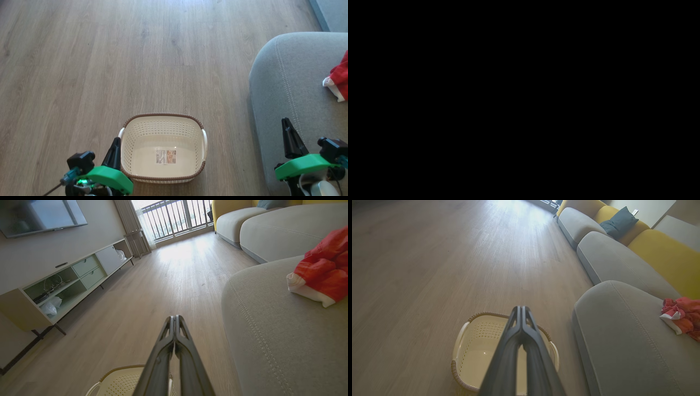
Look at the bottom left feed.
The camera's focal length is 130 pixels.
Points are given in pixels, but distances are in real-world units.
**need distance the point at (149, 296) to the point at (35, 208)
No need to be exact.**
~1587 mm

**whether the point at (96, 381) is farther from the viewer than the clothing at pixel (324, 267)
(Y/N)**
Y

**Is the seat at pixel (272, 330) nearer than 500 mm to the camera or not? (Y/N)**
Y

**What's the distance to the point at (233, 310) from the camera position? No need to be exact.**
~371 mm

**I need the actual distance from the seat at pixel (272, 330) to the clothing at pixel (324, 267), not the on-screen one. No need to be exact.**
~137 mm

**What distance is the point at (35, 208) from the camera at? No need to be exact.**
~1373 mm

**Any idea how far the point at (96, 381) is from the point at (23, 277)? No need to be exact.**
~1315 mm

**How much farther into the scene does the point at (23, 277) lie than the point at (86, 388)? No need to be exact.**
~531 mm

